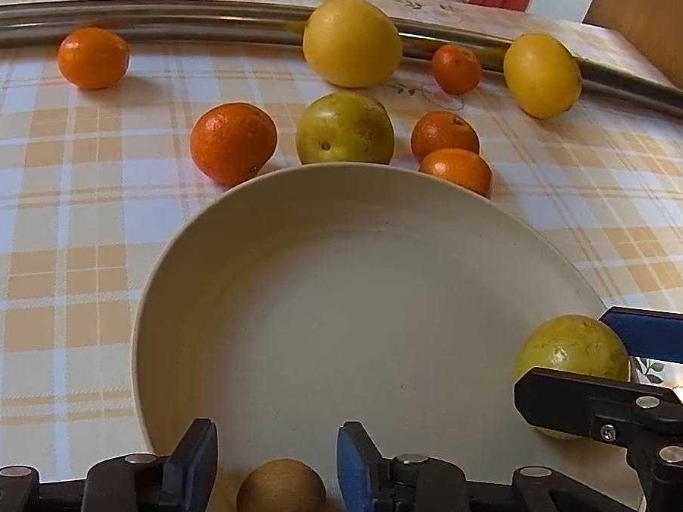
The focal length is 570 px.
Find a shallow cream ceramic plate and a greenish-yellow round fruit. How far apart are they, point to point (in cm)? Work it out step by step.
Shallow cream ceramic plate: pixel (324, 297), depth ≈ 22.3 cm
Greenish-yellow round fruit: pixel (345, 126), depth ≈ 24.5 cm
Gap across the image ≈ 7.7 cm
Depth gap = 24.5 - 22.3 = 2.2 cm
Total distance = √(gap across the image² + depth gap²) = √(7.7² + 2.2²) = 8.0 cm
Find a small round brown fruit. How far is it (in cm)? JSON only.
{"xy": [282, 496], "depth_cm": 15.2}
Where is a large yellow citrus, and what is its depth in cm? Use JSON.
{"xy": [349, 43], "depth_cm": 30.1}
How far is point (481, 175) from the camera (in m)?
0.26
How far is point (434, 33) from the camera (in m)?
0.36
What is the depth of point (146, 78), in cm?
30.8
